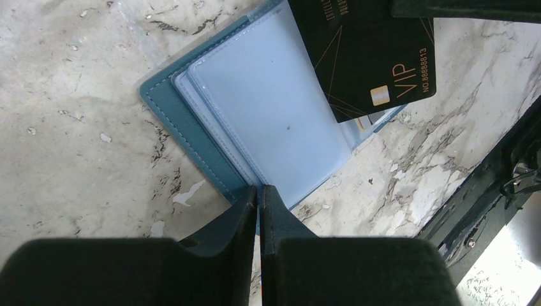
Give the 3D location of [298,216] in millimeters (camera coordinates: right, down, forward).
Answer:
(16, 38, 176)

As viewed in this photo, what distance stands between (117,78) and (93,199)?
2.07 inches

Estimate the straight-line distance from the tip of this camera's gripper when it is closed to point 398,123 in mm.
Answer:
119

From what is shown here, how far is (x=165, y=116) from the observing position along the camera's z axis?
0.120 metres

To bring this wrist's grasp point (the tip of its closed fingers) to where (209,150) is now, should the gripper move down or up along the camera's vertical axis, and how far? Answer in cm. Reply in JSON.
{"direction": "up", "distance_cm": 2.1}

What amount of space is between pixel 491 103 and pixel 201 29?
0.896ft

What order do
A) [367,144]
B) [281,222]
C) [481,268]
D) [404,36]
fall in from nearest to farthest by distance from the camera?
[281,222] < [404,36] < [367,144] < [481,268]

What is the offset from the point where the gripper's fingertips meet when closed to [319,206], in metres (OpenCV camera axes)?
(0.038, 0.014, 0.034)

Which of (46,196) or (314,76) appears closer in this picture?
(46,196)

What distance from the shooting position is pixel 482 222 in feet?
0.998

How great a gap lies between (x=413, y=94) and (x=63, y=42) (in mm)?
155

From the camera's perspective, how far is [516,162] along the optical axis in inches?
11.66

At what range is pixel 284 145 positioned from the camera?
0.145 metres

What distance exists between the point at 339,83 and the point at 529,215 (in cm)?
40.1

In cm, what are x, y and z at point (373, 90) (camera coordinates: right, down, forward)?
(5.2, -3.4, 14.2)

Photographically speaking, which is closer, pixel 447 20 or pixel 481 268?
pixel 447 20

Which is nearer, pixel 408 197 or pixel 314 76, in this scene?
pixel 314 76

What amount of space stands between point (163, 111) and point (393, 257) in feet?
0.365

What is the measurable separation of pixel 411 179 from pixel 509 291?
349 millimetres

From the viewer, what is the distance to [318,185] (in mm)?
164

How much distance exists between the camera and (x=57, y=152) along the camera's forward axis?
10.8cm

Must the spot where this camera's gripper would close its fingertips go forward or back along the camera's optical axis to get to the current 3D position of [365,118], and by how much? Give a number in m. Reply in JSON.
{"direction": "forward", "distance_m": 0.021}

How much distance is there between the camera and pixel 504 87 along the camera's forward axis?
0.261 meters

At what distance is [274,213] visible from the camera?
10.0cm

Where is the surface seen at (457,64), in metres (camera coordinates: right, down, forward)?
(0.146, -0.073, 0.217)

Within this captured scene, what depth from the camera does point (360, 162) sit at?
0.191 meters

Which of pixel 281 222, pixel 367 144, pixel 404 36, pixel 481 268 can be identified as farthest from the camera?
pixel 481 268
